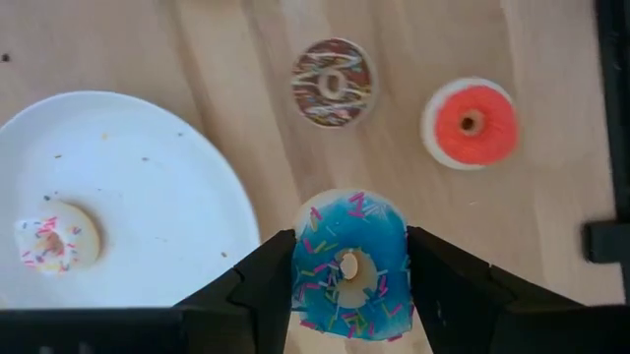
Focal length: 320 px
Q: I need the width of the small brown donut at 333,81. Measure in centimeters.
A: 4.3cm
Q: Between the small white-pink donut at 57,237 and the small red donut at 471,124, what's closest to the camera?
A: the small red donut
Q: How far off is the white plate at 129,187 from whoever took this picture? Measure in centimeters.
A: 21.5cm
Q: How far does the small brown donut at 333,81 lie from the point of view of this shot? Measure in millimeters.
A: 174mm
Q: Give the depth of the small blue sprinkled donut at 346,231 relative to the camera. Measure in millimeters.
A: 92mm
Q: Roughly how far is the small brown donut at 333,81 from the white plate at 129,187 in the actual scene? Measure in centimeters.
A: 15.4cm
